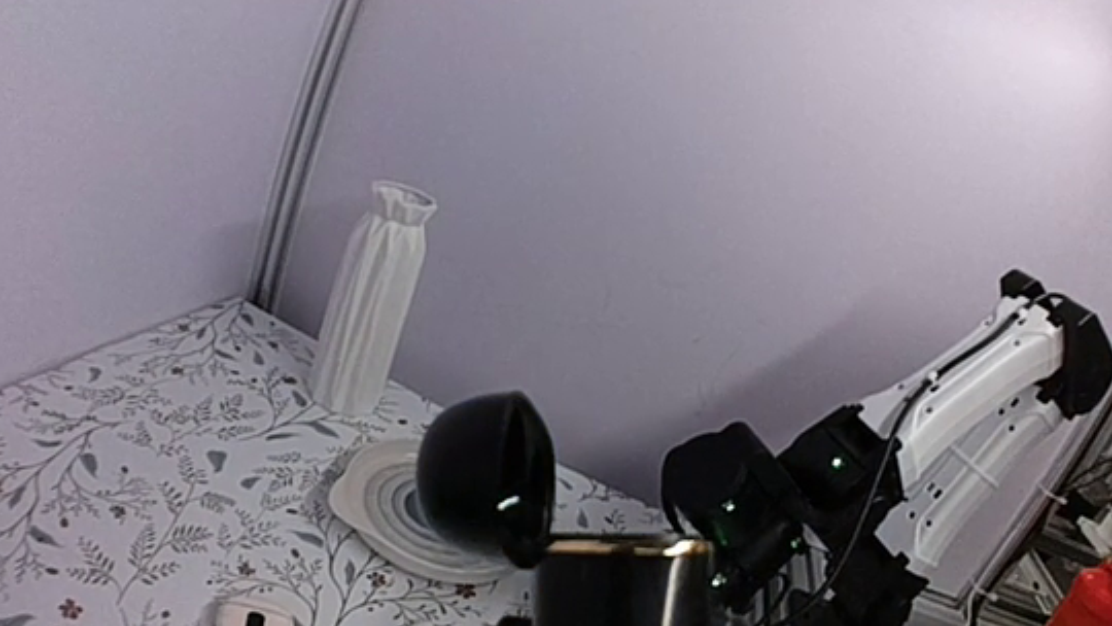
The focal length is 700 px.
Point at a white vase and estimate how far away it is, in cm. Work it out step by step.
Location: (375, 281)
Edge pixels: (335, 287), (408, 310)
Apparent span = √((408 − 335)² + (310 − 287)²) = 77 px
True span ≈ 7.7 cm
Depth = focal length × true span ÷ apparent span = 700 × 7.7 ÷ 77 = 70.0 cm
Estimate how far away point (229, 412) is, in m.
0.607
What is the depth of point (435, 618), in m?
0.493
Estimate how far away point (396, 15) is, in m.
0.761
